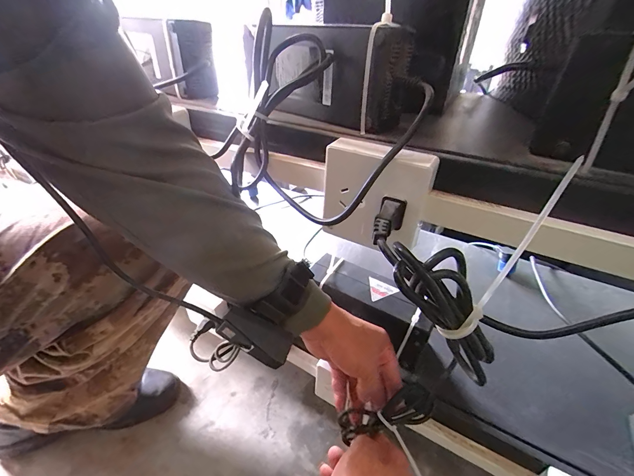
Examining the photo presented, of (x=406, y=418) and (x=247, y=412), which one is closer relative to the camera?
(x=406, y=418)

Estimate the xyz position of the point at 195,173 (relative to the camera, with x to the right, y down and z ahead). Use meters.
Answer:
(-0.099, -0.053, 0.242)

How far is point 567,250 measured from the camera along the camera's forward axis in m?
0.199

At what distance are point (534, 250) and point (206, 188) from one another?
0.255 metres

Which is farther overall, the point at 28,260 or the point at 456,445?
the point at 456,445

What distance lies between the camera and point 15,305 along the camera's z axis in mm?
263

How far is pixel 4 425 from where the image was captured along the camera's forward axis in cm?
42.1

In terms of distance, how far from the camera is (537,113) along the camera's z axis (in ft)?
1.149

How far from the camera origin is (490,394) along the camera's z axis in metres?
0.373

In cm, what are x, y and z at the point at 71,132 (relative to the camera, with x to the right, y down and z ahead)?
(-16.1, -6.9, 19.4)

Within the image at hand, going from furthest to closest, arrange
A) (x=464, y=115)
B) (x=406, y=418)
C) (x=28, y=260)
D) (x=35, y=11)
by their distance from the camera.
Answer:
(x=464, y=115) → (x=406, y=418) → (x=28, y=260) → (x=35, y=11)

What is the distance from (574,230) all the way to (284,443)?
0.503 metres

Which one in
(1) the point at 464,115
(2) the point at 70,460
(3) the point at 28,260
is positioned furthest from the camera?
(2) the point at 70,460

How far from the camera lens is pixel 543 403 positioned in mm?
368

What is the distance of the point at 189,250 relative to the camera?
248 millimetres

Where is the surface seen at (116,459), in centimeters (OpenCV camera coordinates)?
(-30.8, 34.0, 45.5)

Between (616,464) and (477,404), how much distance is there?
13.7 cm

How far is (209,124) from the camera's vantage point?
0.339 m

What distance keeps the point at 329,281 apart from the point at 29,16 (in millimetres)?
351

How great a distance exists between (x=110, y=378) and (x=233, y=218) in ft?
1.085

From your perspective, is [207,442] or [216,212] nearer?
[216,212]

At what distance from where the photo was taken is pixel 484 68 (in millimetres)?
554

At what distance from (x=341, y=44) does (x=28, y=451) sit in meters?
0.709
